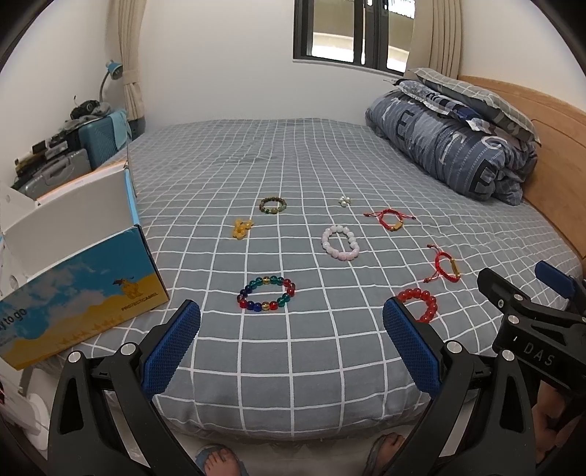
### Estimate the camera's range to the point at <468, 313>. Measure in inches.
Somewhere near 9.1 inches.

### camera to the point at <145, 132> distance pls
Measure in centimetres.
About 113.3 centimetres from the camera.

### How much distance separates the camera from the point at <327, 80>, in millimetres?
1048 millimetres, roughly.

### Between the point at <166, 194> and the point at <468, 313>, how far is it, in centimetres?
Just about 65.5 centimetres.

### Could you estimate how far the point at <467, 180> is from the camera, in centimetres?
Roughly 55.4 centimetres from the viewpoint.

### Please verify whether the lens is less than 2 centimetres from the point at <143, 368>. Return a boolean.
false

